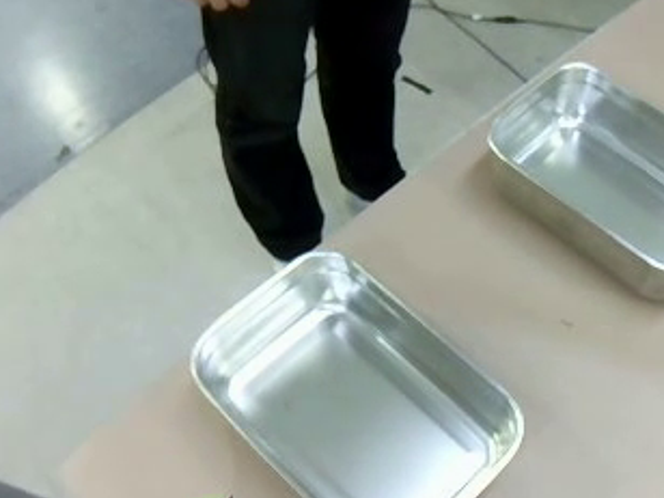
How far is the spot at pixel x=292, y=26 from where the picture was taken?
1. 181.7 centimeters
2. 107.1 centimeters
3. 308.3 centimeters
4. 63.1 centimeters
2. 107.1 centimeters
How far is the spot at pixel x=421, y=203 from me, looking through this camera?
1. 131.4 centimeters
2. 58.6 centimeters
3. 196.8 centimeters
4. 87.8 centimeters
2. 58.6 centimeters
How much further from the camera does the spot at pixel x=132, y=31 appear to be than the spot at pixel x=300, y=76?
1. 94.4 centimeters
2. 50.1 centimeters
1. 94.4 centimeters
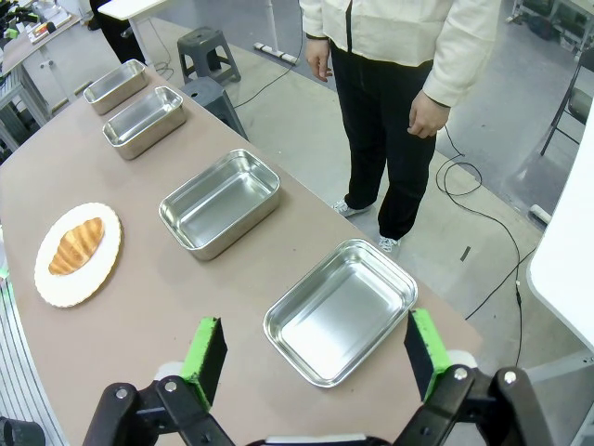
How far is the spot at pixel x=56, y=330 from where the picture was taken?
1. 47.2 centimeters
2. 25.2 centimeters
1. 47.2 centimeters
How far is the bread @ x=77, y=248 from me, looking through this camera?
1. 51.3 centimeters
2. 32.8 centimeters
1. 51.3 centimeters
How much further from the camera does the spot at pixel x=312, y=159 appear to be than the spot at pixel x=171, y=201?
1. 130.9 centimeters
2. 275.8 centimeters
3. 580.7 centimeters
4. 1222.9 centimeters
1. 130.9 centimeters
